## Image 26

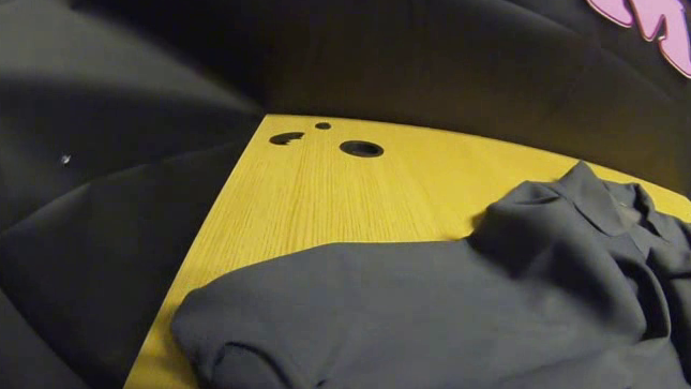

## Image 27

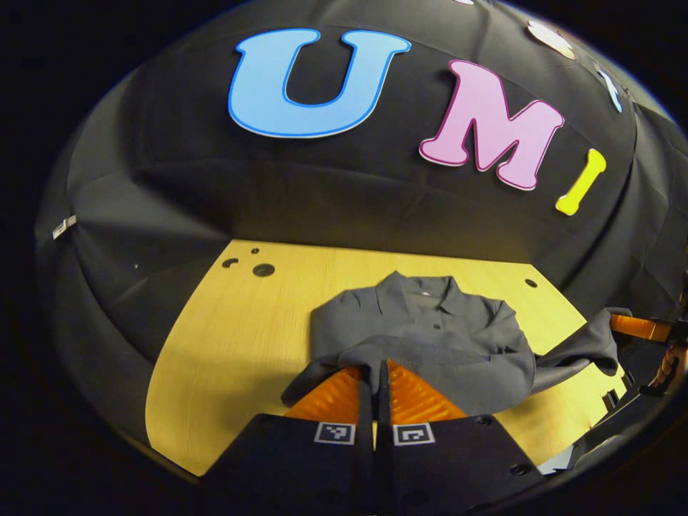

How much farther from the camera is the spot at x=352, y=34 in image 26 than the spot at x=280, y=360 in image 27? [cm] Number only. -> 8.7
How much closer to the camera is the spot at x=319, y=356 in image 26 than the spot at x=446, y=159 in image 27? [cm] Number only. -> 27.3
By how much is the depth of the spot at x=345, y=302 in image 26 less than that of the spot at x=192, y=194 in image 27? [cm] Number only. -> 28.0
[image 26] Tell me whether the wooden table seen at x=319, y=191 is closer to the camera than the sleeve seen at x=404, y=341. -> nope
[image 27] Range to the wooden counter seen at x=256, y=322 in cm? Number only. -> 40.2
